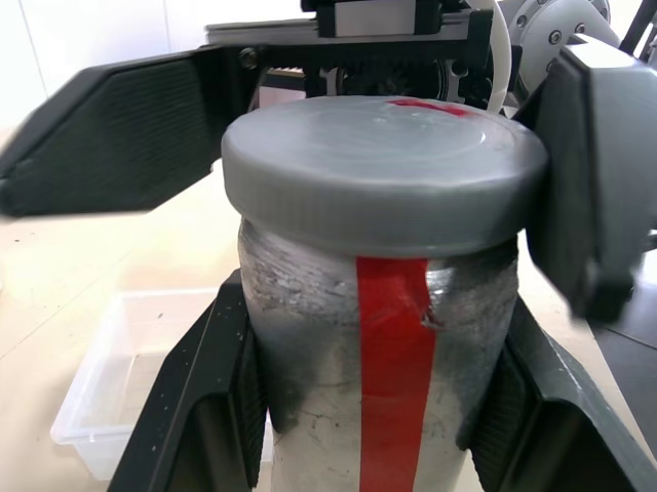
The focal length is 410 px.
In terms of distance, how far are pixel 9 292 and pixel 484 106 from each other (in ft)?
1.28

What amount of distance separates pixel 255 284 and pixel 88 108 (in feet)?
0.12

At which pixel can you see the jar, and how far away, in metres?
(381, 379), 0.059 metres

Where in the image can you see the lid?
(385, 174)

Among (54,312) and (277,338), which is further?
(54,312)

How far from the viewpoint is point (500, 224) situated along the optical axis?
5.3 cm

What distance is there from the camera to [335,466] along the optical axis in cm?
7.1

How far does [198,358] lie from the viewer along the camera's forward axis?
0.06 m

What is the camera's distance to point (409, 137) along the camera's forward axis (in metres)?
0.06

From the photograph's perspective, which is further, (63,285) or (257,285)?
(63,285)

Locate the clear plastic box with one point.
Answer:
(132, 379)

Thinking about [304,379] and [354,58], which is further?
[354,58]

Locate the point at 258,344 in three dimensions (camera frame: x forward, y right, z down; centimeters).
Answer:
(6.9, -1.2, 1.7)

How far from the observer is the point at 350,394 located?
62mm

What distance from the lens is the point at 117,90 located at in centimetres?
6.6

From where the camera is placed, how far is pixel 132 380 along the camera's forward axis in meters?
0.27

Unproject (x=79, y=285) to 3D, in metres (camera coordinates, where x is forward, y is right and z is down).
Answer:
(0.351, -0.218, 0.034)

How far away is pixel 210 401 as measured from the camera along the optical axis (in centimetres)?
5.7

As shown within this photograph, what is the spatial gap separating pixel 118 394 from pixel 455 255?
262 millimetres
